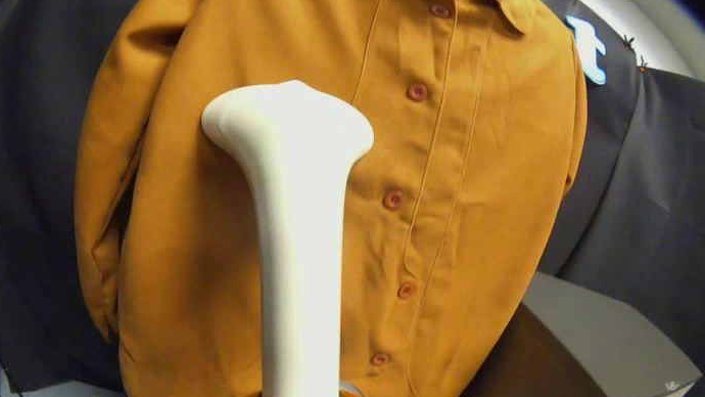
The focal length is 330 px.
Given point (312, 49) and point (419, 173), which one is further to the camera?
point (419, 173)

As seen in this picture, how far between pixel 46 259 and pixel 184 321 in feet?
2.161

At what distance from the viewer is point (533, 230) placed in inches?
11.05

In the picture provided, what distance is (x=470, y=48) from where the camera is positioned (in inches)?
9.86

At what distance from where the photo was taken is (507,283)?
0.279m

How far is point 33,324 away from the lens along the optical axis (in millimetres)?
552

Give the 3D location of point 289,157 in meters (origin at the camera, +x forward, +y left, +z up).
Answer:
(0.134, 0.025, 0.020)

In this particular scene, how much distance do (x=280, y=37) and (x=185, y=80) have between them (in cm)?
7.6

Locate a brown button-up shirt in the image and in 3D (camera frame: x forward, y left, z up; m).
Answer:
(202, 233), at (0.218, 0.105, -0.026)

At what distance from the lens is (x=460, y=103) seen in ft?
0.833

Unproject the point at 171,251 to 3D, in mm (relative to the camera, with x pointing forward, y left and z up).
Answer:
(210, 128, -39)

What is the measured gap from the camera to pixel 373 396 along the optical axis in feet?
0.854

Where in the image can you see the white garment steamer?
(296,280)

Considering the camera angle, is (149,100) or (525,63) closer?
(149,100)

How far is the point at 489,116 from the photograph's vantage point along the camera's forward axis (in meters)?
0.261

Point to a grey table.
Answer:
[597,362]

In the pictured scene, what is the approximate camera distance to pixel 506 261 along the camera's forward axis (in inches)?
10.96

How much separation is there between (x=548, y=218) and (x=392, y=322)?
0.186m

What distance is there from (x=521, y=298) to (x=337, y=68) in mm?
284

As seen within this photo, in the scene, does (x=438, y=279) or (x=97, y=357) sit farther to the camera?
(x=97, y=357)
